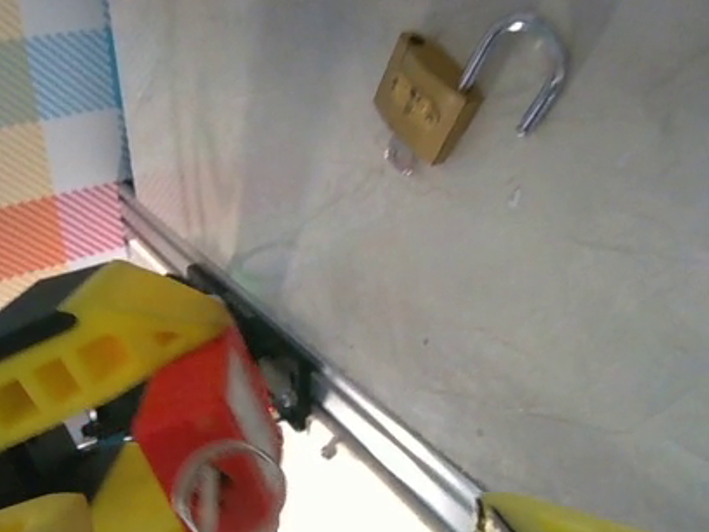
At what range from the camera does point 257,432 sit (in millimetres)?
156

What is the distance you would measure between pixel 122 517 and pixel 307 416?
0.354 metres

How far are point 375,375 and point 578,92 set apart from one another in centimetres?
22.4

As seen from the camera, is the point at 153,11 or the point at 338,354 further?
the point at 153,11

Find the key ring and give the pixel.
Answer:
(224, 487)

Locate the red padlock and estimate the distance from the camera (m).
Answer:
(214, 427), 0.137 m

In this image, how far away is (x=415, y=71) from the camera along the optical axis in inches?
11.94

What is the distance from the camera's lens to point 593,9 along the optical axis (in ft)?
0.816

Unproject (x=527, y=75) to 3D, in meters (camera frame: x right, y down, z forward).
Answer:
(0.067, -0.075, 0.278)

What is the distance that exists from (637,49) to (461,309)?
14.8cm

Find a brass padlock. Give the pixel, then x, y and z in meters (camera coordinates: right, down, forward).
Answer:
(425,97), at (0.030, -0.073, 0.304)

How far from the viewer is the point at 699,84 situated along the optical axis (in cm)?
22.8

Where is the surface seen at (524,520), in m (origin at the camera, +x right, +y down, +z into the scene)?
(0.020, 0.030, 0.083)

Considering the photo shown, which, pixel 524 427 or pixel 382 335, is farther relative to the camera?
pixel 382 335

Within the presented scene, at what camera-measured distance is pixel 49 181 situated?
732 mm

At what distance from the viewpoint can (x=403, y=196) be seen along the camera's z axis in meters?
0.362

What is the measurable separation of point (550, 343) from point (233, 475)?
0.199m

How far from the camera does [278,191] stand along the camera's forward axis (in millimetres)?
468

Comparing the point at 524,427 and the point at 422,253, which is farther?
the point at 422,253

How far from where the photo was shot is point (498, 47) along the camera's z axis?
0.286m
